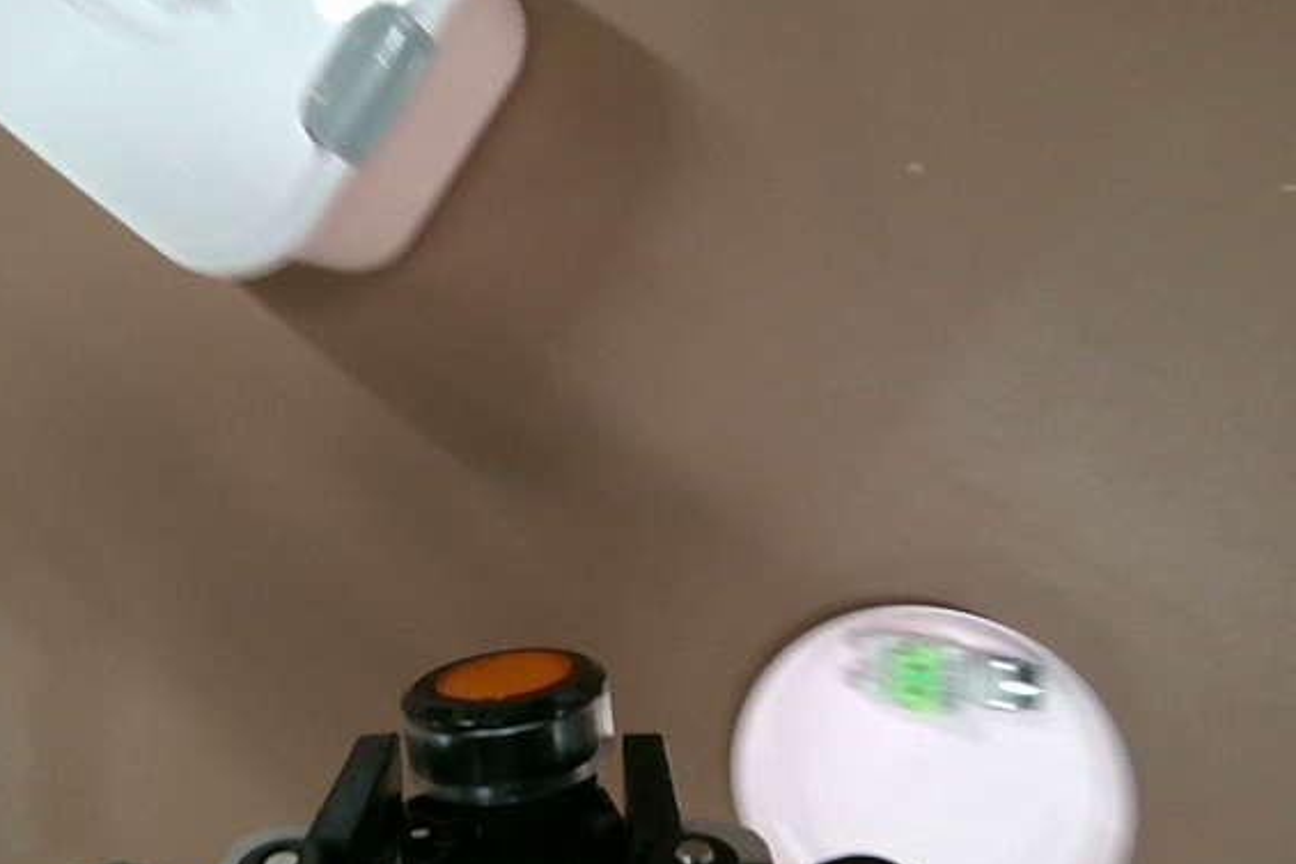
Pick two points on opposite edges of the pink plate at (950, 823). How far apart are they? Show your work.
Physical span: about 20.1 cm
Endpoints: (743, 701), (1137, 832)
Apparent span = sqrt((1137 - 743)^2 + (832 - 701)^2) = 415 px
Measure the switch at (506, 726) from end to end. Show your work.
Physical span: about 3.2 cm
Endpoints: (407, 741), (612, 712)
Apparent span = sqrt((612 - 407)^2 + (741 - 712)^2) = 207 px
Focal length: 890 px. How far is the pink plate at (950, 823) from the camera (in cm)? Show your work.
Distance from the camera = focal length * physical span / apparent span = 890 * 20.1 / 415 = 43.1 cm
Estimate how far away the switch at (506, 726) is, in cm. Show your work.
Distance from the camera = focal length * physical span / apparent span = 890 * 3.2 / 207 = 13.8 cm
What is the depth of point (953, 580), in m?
0.460
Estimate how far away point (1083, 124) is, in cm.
44.2
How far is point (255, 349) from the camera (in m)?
0.582
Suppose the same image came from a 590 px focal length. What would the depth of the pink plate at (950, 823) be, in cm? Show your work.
Distance from the camera = focal length * physical span / apparent span = 590 * 20.1 / 415 = 28.6 cm
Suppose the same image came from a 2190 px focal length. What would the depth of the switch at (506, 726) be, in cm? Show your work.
Distance from the camera = focal length * physical span / apparent span = 2190 * 3.2 / 207 = 33.9 cm
